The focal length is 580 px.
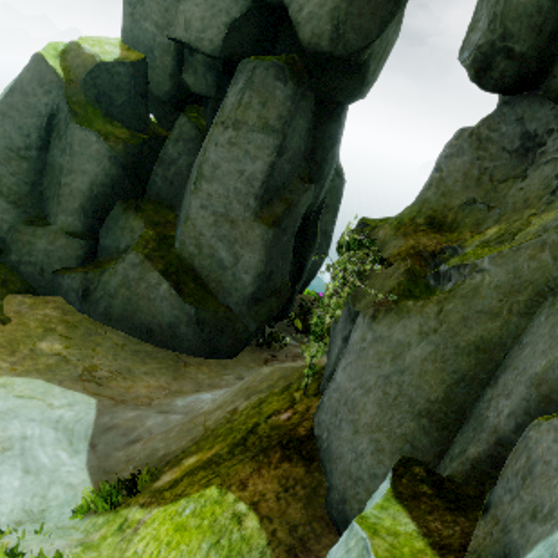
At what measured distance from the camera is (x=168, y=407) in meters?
9.81

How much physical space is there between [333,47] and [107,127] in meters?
6.21

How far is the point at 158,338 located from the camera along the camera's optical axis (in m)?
12.7

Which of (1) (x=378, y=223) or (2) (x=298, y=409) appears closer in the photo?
(2) (x=298, y=409)

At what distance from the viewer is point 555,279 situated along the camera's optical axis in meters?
5.16

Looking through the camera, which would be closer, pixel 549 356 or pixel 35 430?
pixel 549 356

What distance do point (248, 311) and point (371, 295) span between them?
21.6 feet

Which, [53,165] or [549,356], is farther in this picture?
[53,165]

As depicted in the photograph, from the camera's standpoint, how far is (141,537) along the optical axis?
6308 mm

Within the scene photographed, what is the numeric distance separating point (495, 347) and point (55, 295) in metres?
11.4

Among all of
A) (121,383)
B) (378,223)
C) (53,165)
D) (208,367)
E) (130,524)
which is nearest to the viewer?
(130,524)

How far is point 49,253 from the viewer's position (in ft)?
46.5

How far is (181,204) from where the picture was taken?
1423cm

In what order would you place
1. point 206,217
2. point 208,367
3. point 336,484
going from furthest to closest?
point 206,217
point 208,367
point 336,484

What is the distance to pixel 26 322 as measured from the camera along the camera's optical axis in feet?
39.0

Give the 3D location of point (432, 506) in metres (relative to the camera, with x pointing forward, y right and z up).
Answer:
(3.99, 0.99, -1.46)

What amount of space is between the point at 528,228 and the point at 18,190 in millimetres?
12282

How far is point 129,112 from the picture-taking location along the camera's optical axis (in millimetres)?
15082

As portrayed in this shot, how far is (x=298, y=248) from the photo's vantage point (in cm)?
1537

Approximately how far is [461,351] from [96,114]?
12.2 meters

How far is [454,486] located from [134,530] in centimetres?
385

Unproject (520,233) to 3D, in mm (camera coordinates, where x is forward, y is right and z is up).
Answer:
(6154, 2510, 502)

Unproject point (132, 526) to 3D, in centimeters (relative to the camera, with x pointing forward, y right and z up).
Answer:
(666, -166, -273)
